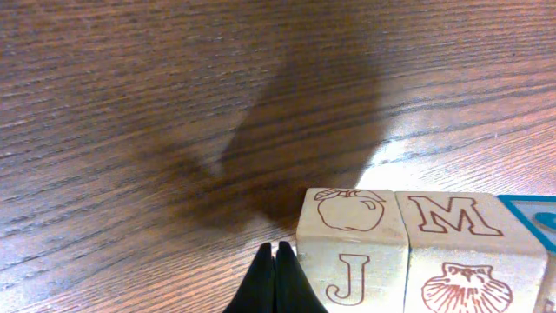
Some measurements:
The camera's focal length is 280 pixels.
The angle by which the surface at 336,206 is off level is 86°.
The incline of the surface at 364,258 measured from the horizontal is 34°.
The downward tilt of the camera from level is 60°.
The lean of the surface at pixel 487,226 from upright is 5°.
